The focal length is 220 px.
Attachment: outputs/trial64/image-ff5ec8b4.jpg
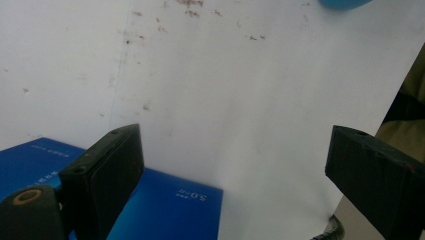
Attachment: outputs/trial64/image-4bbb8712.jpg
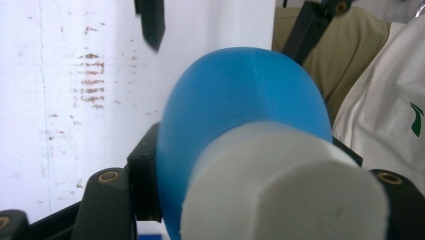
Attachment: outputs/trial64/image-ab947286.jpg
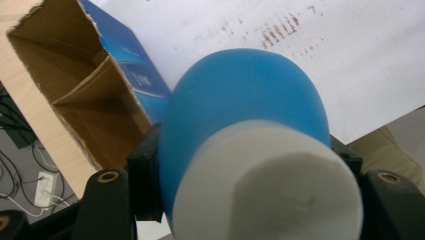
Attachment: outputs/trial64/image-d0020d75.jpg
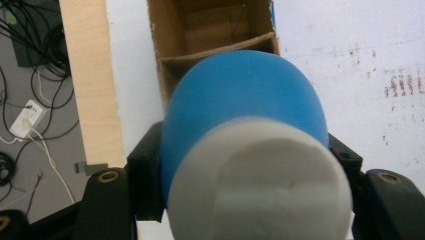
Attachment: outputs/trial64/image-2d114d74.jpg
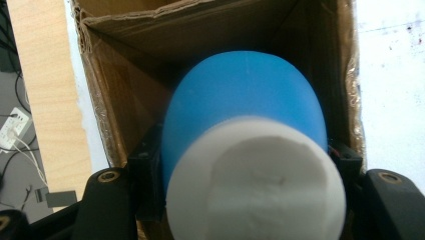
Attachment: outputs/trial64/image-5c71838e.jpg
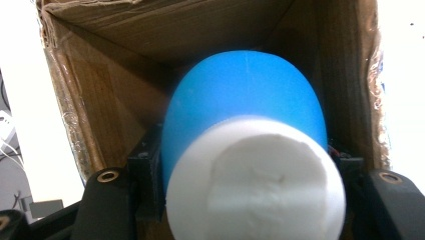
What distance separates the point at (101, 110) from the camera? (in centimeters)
8.6
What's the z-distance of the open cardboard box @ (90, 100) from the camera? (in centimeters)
8.1
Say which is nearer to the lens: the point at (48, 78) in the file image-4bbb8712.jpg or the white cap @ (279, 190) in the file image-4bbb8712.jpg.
white cap @ (279, 190) in the file image-4bbb8712.jpg
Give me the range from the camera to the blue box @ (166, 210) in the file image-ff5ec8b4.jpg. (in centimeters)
21.4
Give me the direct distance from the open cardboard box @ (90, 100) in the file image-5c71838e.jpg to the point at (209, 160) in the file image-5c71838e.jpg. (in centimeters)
5.4
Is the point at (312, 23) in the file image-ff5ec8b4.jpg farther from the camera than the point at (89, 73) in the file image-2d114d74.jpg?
Yes.
